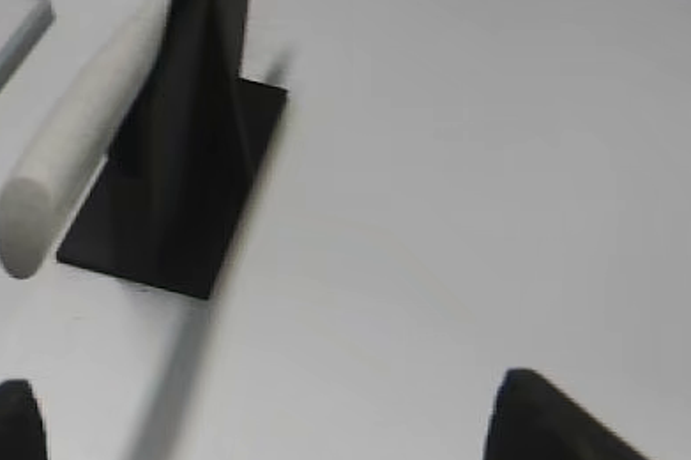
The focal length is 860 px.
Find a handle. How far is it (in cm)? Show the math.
Location: (52, 176)
Opposite edges: (52, 112), (107, 144)
Apparent span = √((107 - 52)² + (144 - 112)²) = 64 px
Actual span ≈ 2.0 cm
Depth = focal length · actual span / apparent span = 860 · 2.0 / 64 = 26.9 cm
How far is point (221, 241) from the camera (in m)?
0.44
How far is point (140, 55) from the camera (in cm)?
31.5
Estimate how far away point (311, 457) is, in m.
0.38
